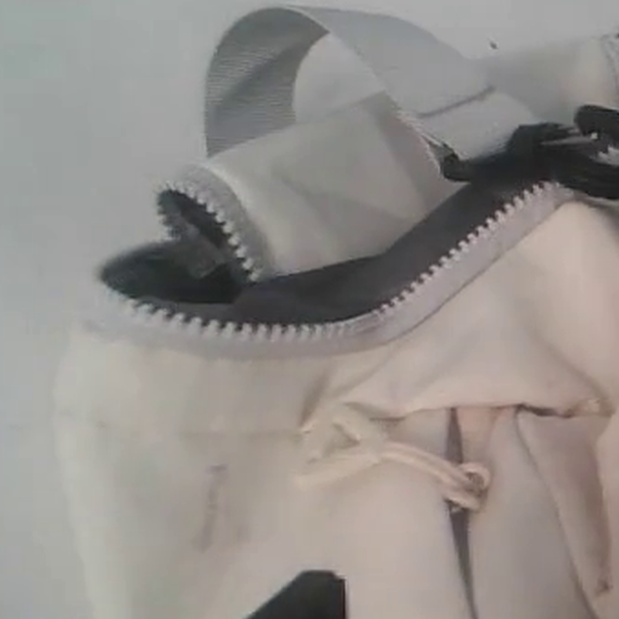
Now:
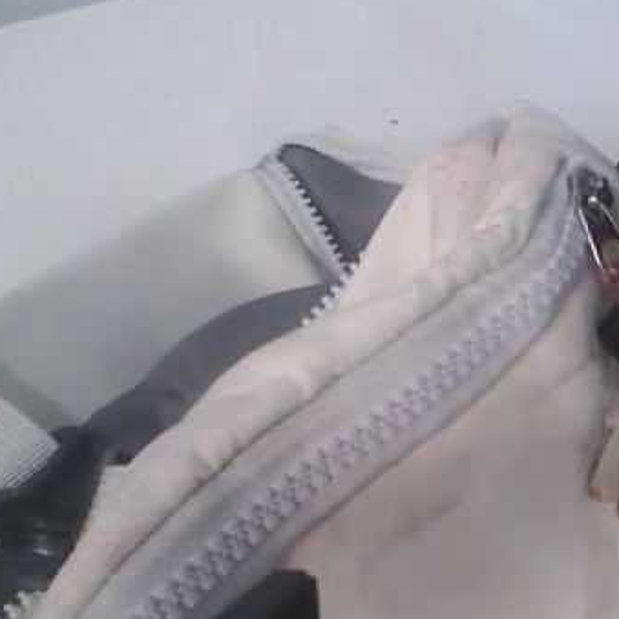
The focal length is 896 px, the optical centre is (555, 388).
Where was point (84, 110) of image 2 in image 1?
out of view
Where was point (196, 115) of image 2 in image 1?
out of view
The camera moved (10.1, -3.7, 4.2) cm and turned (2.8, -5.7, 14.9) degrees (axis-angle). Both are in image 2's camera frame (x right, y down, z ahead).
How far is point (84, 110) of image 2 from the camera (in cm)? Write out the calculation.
Same point in image 1: out of view, so can't triangulate
Depth by eye ~ 37.5 cm
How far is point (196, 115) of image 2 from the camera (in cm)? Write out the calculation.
Same point in image 1: out of view, so can't triangulate
Depth by eye ~ 39.0 cm
